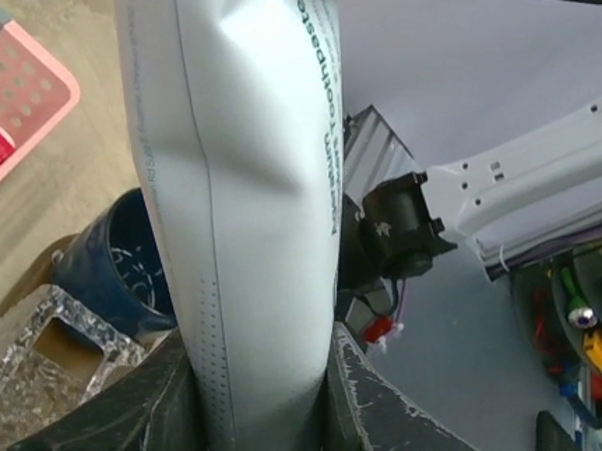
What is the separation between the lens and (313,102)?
0.085 metres

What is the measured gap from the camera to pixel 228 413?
0.106 m

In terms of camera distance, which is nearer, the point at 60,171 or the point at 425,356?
the point at 60,171

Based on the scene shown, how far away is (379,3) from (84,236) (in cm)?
52.7

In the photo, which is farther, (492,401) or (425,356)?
(492,401)

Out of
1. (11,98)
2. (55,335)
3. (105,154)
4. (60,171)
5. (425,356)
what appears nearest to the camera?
(55,335)

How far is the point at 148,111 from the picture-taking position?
3.21 inches

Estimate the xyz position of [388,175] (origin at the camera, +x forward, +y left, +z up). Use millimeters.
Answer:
(814, -118, 68)

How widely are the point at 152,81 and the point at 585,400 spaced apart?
3.304ft

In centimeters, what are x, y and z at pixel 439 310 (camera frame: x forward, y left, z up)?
(76.5, -17.5, -10.8)

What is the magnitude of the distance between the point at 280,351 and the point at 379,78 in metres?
0.755

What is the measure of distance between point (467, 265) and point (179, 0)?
837 mm

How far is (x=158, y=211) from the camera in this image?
0.091 m

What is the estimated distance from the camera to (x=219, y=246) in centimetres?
9.0

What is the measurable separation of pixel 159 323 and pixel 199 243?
278mm

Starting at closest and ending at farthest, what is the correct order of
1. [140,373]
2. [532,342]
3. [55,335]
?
[140,373] → [55,335] → [532,342]

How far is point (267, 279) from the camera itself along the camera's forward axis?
3.67 inches

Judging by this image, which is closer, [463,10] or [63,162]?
[63,162]

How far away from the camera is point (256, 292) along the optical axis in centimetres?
9.4

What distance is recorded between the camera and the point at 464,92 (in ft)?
2.591

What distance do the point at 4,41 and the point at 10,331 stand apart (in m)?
0.201

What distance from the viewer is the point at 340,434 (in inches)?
3.07

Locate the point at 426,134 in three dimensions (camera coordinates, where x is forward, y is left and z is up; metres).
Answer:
(0.848, -0.176, 0.127)
